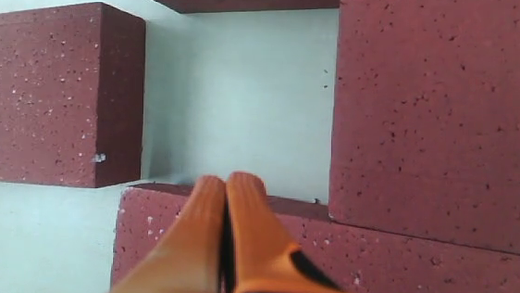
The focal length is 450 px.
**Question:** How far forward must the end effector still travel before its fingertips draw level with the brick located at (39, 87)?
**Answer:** 18.5 centimeters.

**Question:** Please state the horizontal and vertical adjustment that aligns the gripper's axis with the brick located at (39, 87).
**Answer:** 12.4 centimeters left, 3.4 centimeters down.

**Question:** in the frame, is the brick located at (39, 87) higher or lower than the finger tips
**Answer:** Higher.

